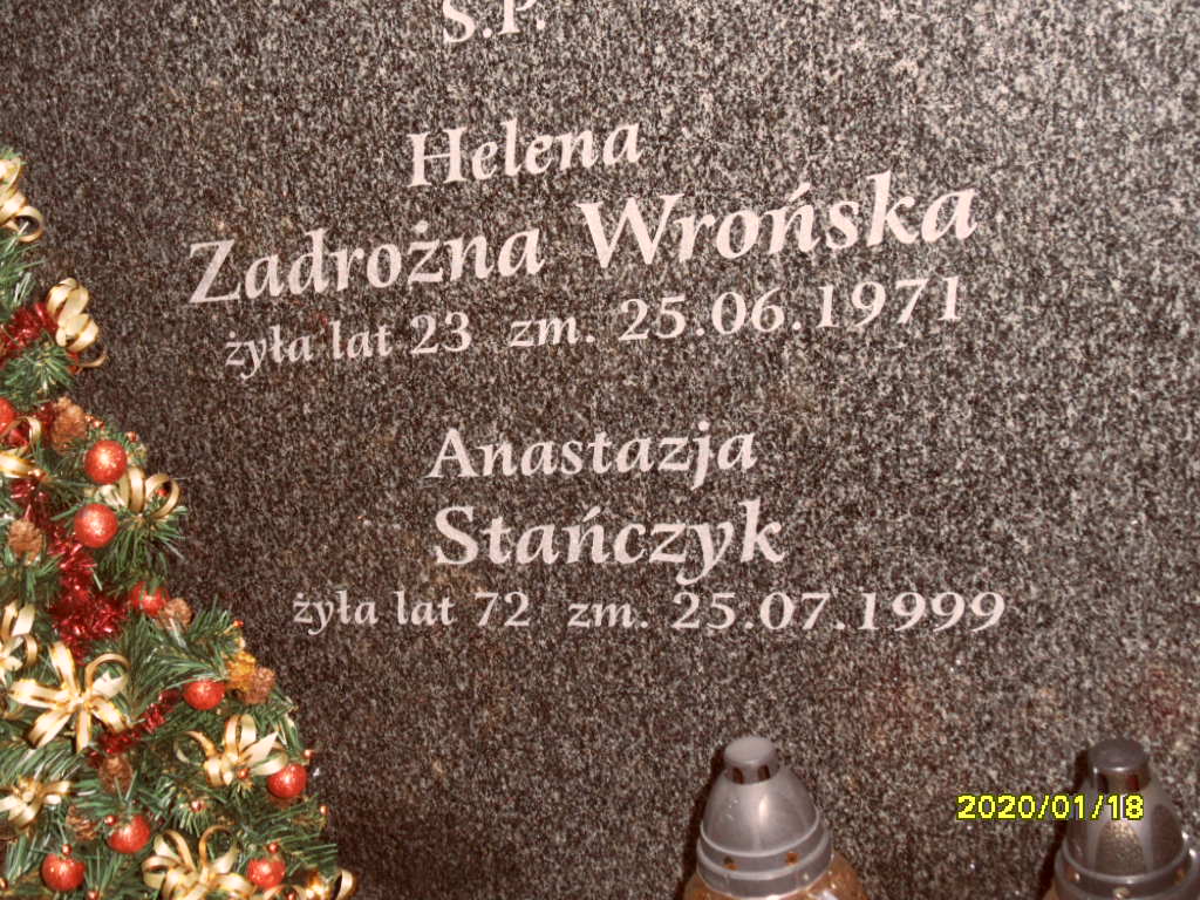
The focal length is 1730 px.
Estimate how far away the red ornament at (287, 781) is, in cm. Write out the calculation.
Edge pixels: (266, 781), (308, 781)
True size ≈ 2.8 cm
Size in pixels = 308 - 266 = 42 px
Distance from the camera = focal length * true size / size in pixels = 1730 * 2.8 / 42 = 115.3 cm
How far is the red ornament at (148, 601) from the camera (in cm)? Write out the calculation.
Edge pixels: (130, 594), (166, 604)
True size ≈ 2.5 cm
Size in pixels = sqrt((166 - 130)^2 + (604 - 594)^2) = 37 px
Distance from the camera = focal length * true size / size in pixels = 1730 * 2.5 / 37 = 116.9 cm
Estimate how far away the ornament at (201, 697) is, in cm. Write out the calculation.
Edge pixels: (182, 694), (225, 694)
True size ≈ 2.8 cm
Size in pixels = 225 - 182 = 43 px
Distance from the camera = focal length * true size / size in pixels = 1730 * 2.8 / 43 = 112.7 cm
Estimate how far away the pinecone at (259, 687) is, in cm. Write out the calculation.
Edge pixels: (269, 667), (249, 704)
True size ≈ 2.7 cm
Size in pixels = sqrt((269 - 249)^2 + (704 - 667)^2) = 42 px
Distance from the camera = focal length * true size / size in pixels = 1730 * 2.7 / 42 = 111.2 cm
